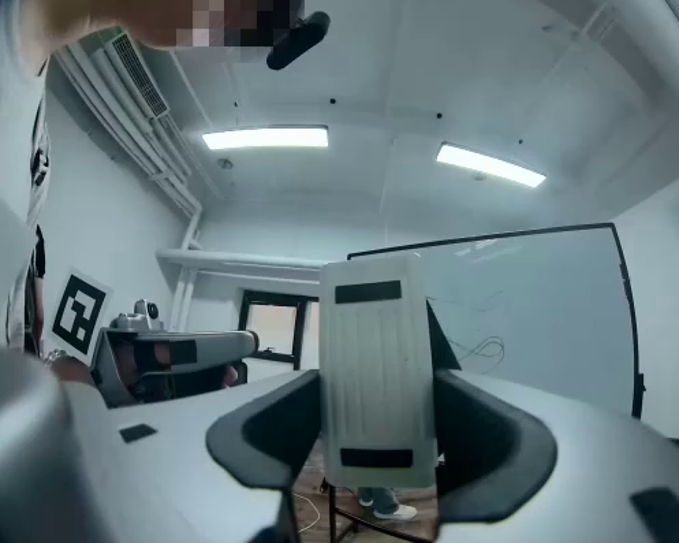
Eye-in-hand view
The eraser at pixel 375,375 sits 0.08 m from the camera.
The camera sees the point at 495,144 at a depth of 1.71 m.
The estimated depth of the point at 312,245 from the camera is 2.73 m.
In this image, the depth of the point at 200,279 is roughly 2.85 m.
